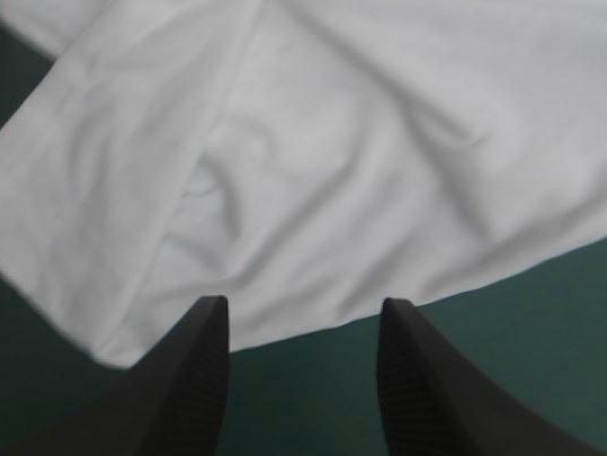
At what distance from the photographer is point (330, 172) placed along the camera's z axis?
0.886 feet

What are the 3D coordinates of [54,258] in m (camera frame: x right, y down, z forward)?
(-0.121, 0.015, 0.273)

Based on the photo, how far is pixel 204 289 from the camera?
0.273 m

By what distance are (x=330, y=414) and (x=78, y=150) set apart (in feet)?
0.584

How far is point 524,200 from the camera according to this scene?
27.1 cm

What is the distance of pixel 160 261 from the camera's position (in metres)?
0.272

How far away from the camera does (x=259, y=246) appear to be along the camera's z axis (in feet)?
0.892

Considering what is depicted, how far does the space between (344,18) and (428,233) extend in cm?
11.2

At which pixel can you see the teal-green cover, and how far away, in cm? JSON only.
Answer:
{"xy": [525, 319], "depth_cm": 27.6}

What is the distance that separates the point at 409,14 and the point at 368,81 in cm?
3.8

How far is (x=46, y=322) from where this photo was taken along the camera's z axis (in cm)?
28.1

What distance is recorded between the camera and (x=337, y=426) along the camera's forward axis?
282 mm

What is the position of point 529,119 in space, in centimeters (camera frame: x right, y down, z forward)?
(10.9, -5.2, 26.9)

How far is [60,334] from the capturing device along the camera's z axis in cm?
28.1

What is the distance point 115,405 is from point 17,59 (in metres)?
0.246

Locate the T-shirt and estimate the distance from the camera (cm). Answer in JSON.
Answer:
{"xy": [367, 137], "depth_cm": 26.9}
